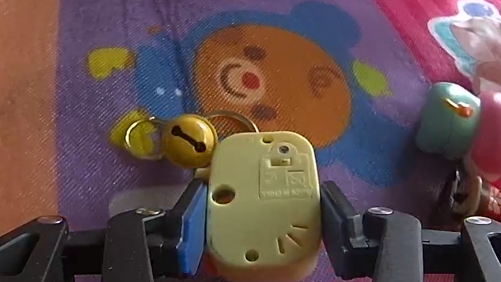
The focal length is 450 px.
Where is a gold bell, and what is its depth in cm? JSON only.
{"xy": [191, 138], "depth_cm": 16.5}
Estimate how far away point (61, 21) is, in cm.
22.1
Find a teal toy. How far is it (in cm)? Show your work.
Location: (447, 119)
Endpoints: (438, 155), (459, 85)
Apparent size = √((459 - 438)² + (155 - 85)²) = 73 px
Physical size ≈ 3.4 cm
Depth = focal length × physical size / apparent size = 450 × 3.4 / 73 = 21.0 cm
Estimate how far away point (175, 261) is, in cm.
9.5
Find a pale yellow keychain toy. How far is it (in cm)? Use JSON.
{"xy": [263, 203], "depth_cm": 13.3}
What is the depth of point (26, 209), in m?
0.150
